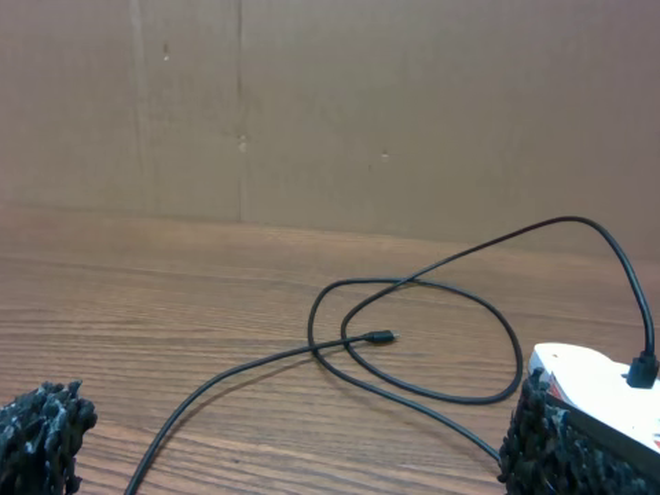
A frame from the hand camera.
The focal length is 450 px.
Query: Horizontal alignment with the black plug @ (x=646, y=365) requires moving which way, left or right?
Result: Hmm, right.
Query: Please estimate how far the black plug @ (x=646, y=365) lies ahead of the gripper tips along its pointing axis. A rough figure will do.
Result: Roughly 148mm.
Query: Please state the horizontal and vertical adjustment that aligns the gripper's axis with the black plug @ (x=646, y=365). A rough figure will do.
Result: Move the gripper 215mm to the right and 110mm down.
